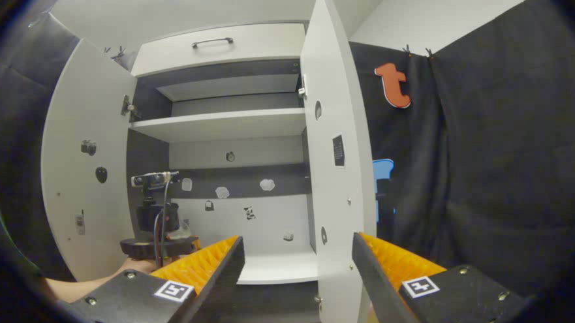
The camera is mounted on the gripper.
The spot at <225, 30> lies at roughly 0.473 metres from the camera.
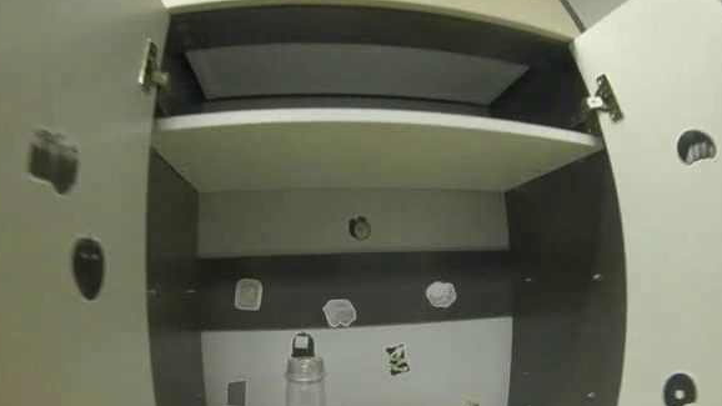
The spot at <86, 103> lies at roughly 0.192 metres from the camera.
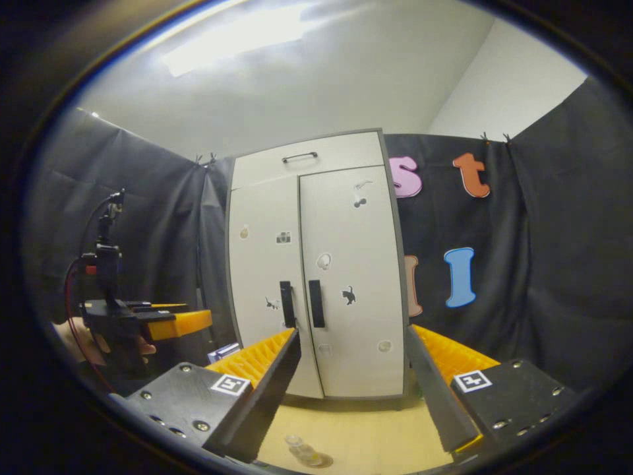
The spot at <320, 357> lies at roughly 0.507 metres from the camera.
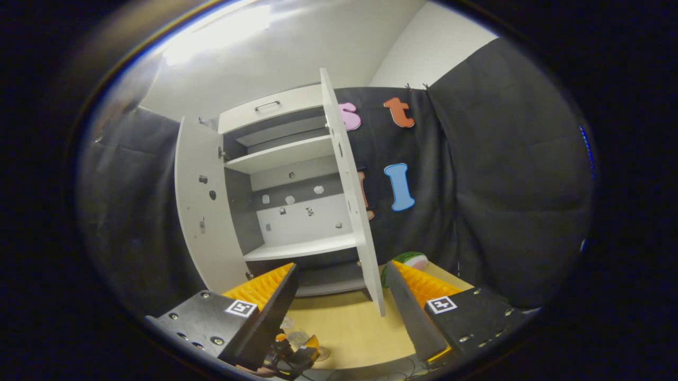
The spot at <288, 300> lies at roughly 0.101 metres from the camera.
